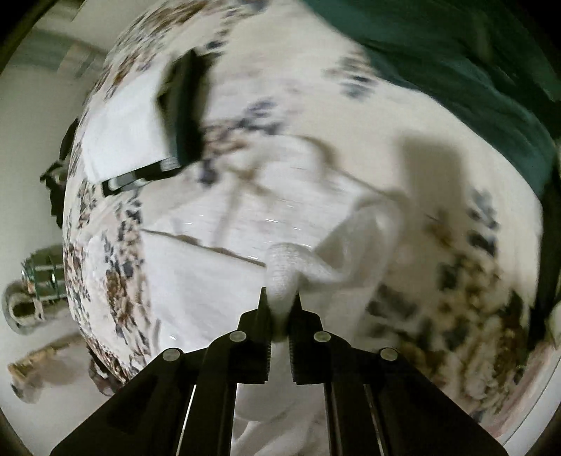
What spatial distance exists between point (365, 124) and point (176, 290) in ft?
1.24

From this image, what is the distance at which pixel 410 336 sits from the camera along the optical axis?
0.707 ft

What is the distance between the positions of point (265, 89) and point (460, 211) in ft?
1.01

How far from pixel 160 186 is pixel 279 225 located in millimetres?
242

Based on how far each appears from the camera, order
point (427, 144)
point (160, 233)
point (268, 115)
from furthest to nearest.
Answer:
point (160, 233) > point (268, 115) > point (427, 144)

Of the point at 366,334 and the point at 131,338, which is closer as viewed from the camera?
the point at 366,334

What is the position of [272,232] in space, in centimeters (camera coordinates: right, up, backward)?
(-0.9, 0.6, -26.8)

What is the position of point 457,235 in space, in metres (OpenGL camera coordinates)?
(0.213, 0.003, -0.194)

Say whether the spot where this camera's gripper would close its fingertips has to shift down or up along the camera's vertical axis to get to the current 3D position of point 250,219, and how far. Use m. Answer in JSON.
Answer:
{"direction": "up", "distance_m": 0.060}

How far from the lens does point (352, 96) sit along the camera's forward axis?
0.22 meters

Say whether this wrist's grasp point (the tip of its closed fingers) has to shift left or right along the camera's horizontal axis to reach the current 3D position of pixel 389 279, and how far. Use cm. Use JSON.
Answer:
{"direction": "right", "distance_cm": 12.7}

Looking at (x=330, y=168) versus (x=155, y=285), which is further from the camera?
(x=155, y=285)

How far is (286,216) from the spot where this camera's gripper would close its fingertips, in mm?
145

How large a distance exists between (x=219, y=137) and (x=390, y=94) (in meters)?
0.25

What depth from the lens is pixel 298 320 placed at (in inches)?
3.55

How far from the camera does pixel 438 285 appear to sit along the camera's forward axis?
20.4 centimetres

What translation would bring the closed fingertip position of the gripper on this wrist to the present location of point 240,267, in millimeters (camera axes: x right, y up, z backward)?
(-53, -3, -158)

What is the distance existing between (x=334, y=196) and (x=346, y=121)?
9.8 centimetres

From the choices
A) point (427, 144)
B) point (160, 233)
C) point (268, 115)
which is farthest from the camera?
point (160, 233)

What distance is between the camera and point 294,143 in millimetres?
253

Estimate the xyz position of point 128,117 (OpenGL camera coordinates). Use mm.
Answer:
(-256, 203, -257)

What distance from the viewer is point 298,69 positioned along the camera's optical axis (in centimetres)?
24.2

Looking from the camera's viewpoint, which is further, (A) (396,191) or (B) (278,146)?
(B) (278,146)

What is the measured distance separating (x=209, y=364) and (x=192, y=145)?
33.7 centimetres

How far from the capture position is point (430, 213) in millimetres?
205

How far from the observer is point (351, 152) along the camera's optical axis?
232 millimetres

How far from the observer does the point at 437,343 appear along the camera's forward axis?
202 millimetres
